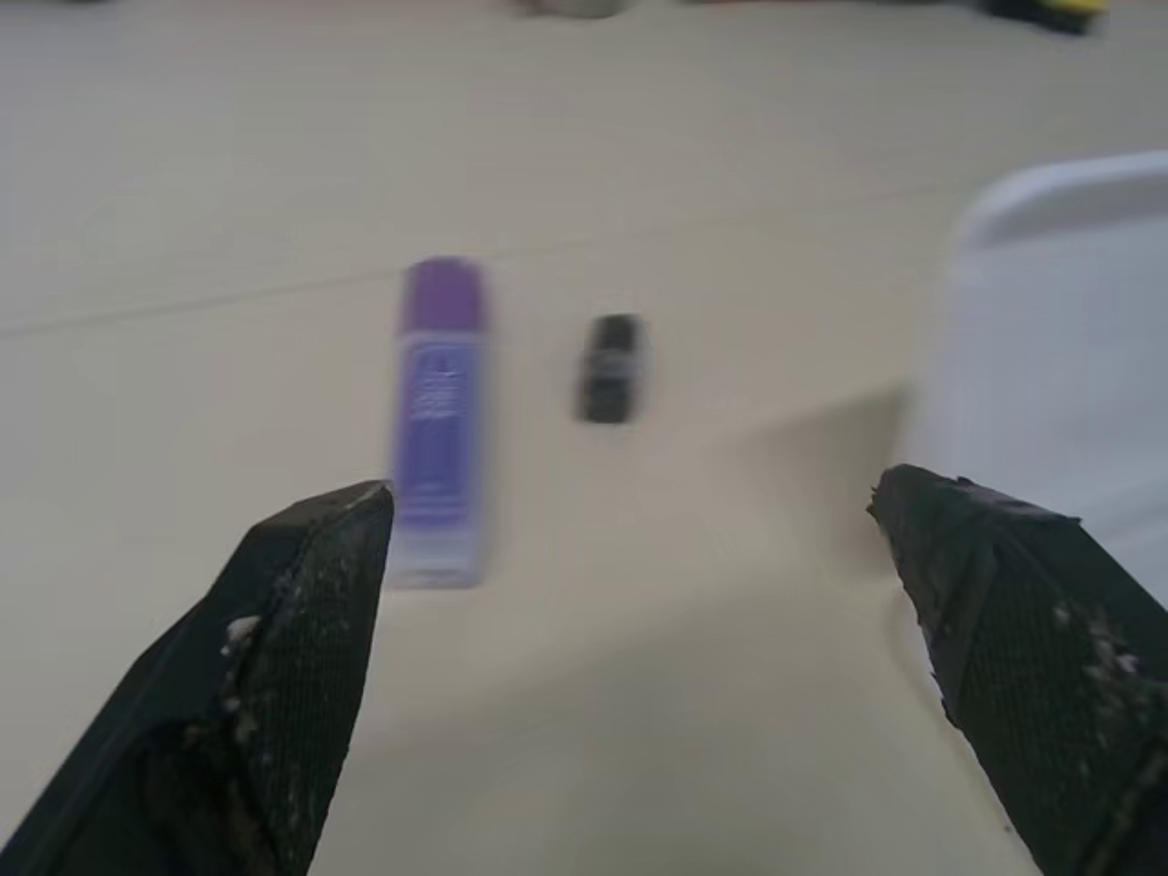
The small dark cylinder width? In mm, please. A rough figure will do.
17 mm
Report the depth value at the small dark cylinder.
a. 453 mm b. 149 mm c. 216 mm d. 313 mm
c
